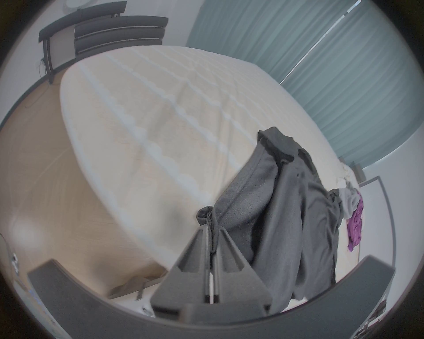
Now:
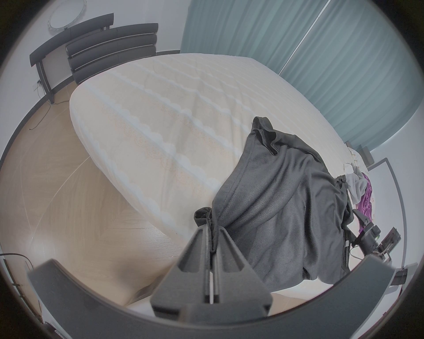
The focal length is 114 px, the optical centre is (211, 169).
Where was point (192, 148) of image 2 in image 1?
[168, 137]
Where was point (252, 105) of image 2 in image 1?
[247, 103]
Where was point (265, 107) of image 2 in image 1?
[261, 108]
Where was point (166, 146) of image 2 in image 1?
[137, 131]
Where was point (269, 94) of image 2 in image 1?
[267, 97]
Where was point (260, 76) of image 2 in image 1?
[261, 80]
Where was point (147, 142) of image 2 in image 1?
[118, 125]
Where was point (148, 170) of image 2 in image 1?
[111, 155]
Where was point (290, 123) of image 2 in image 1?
[286, 128]
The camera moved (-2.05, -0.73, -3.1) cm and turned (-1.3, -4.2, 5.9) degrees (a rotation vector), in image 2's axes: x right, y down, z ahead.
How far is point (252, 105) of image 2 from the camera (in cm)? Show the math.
Same point in image 1: (247, 103)
Lens distortion: too large to triangulate
Depth by eye ≈ 28.9 cm
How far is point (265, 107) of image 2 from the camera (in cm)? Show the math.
Same point in image 1: (261, 108)
Lens distortion: too large to triangulate
Depth by eye ≈ 31.5 cm
